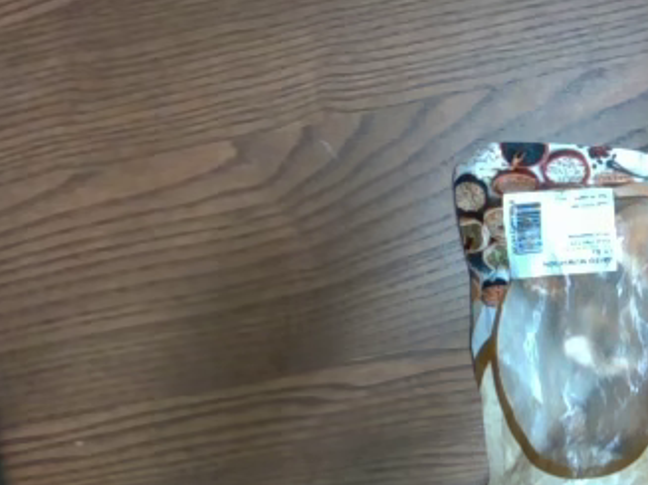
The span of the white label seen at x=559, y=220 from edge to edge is 4.7 cm.
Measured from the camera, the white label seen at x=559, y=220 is 28.6 cm away.
